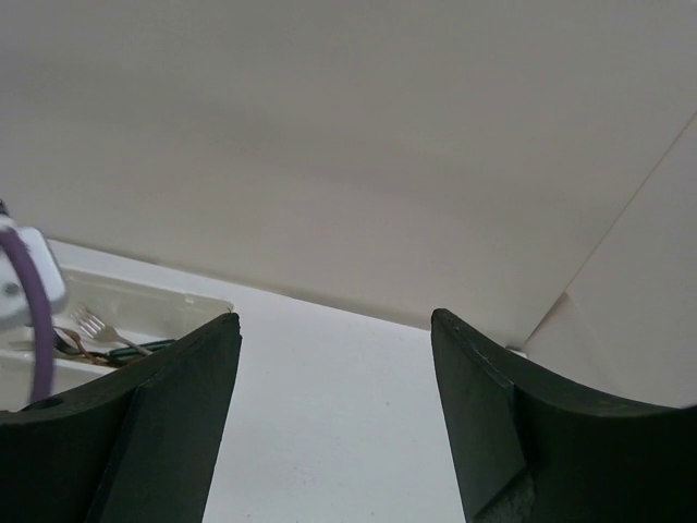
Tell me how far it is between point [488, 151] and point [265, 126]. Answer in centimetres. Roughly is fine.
29

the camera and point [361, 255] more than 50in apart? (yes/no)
No

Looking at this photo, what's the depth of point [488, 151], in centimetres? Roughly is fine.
57

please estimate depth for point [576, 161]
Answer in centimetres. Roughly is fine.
57

